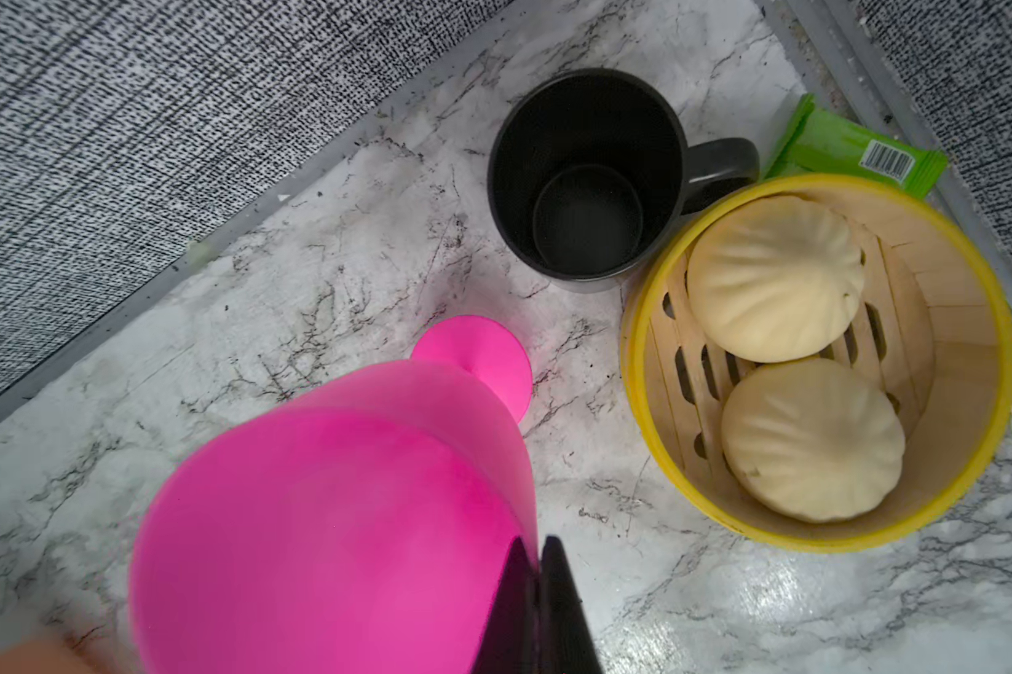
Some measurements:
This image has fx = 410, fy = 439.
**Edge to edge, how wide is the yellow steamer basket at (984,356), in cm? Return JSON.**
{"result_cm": 16.1}

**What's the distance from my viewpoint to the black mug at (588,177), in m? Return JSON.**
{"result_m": 0.259}

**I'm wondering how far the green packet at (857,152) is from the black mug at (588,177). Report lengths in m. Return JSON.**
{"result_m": 0.149}

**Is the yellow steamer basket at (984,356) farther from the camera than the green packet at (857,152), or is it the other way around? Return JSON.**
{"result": "green packet"}

